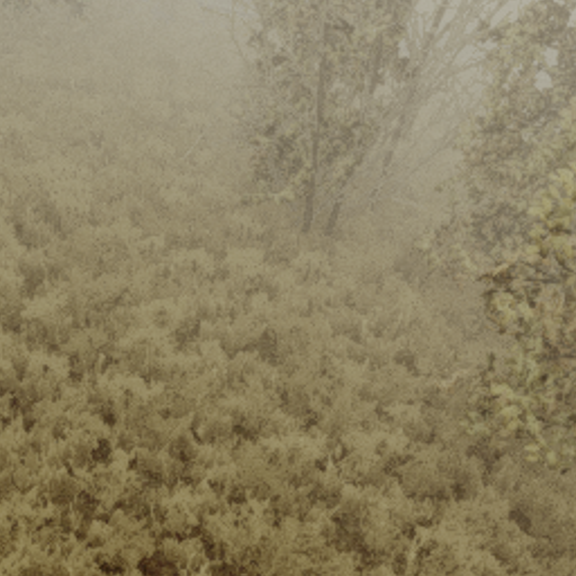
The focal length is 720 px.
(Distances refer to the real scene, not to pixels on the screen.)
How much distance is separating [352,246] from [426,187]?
280 centimetres

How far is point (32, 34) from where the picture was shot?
16413mm

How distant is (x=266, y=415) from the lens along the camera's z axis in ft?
23.2

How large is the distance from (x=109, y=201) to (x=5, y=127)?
7.47 ft

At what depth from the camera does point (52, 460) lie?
239 inches

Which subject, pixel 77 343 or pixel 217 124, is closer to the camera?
pixel 77 343

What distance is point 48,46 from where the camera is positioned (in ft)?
51.1

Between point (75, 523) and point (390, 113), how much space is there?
6.93 meters

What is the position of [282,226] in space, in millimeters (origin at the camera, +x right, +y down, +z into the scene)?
(-116, -870, 10905)

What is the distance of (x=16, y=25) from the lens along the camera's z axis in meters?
16.9

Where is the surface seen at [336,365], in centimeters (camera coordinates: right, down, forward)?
(52, 90, 806)

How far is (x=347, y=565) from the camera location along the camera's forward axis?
5.71 metres

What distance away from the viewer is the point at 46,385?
7009 millimetres

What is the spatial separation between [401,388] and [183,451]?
2.62 m

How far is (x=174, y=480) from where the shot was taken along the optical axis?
21.5 feet

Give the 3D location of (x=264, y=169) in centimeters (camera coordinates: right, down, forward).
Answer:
(-38, -169, 1085)

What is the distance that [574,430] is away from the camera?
19.7ft

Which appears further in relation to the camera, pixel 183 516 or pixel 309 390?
pixel 309 390

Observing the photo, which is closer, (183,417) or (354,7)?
(183,417)

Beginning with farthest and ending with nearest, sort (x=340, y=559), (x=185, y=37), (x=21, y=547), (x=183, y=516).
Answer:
(x=185, y=37)
(x=183, y=516)
(x=340, y=559)
(x=21, y=547)

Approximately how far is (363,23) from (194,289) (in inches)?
163

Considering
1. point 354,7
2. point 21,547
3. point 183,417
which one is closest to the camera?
point 21,547

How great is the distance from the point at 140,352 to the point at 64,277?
1823 millimetres
